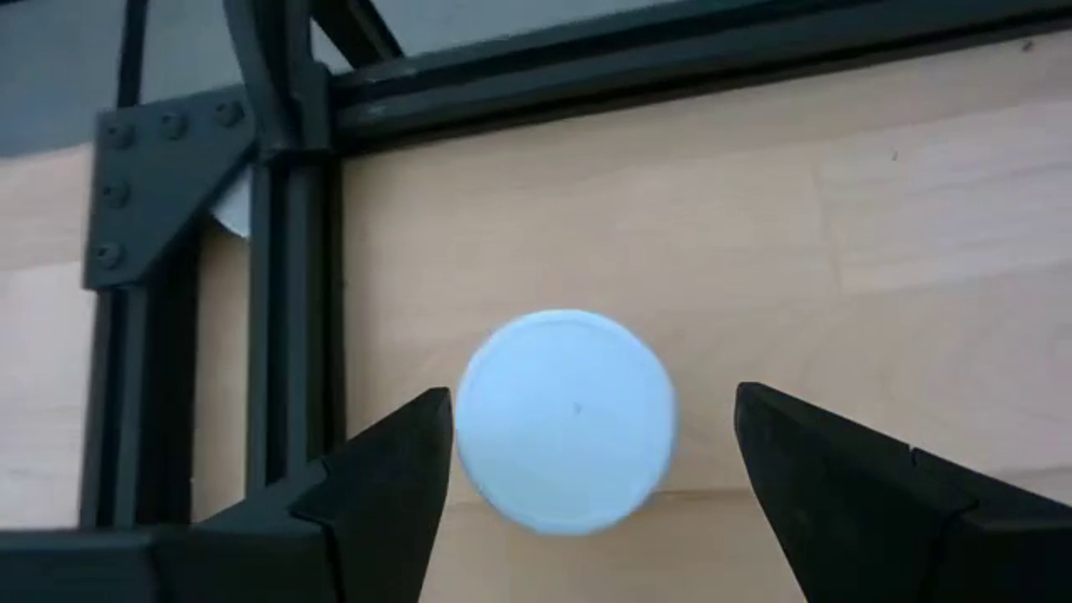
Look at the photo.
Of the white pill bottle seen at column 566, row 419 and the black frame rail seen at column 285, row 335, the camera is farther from the black frame rail.
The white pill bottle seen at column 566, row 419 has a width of 4 centimeters.
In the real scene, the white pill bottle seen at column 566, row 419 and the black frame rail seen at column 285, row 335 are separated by 11 centimeters, point to point.
